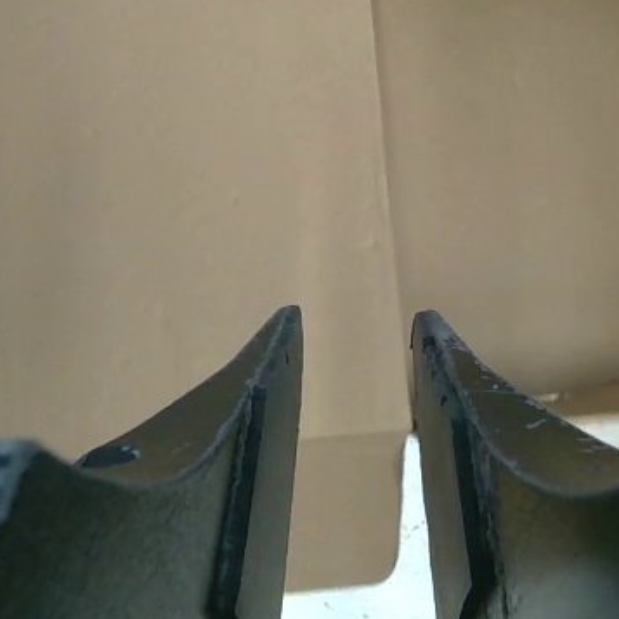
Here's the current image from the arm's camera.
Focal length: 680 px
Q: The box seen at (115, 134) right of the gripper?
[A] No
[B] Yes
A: A
